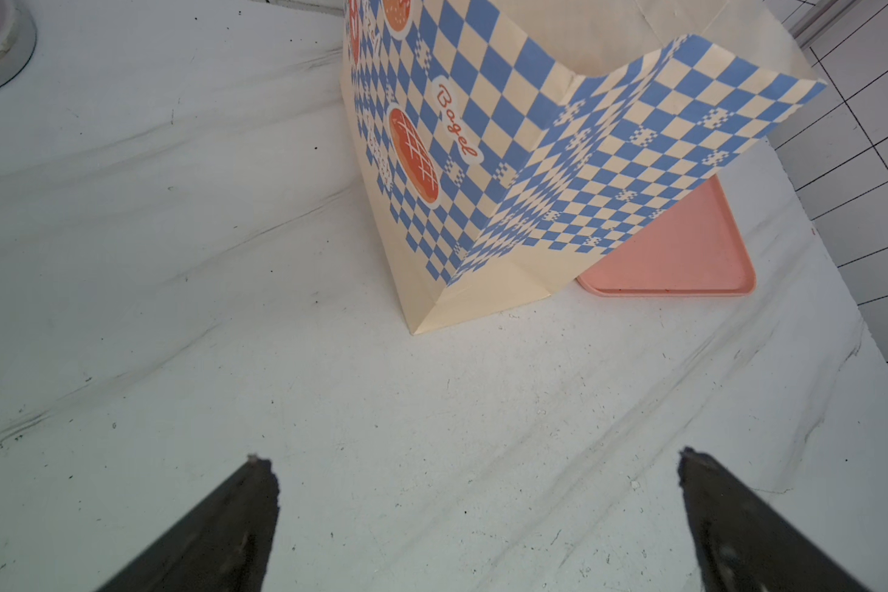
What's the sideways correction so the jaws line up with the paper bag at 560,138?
right: 1.3 in

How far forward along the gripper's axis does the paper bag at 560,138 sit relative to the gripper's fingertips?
3.3 in

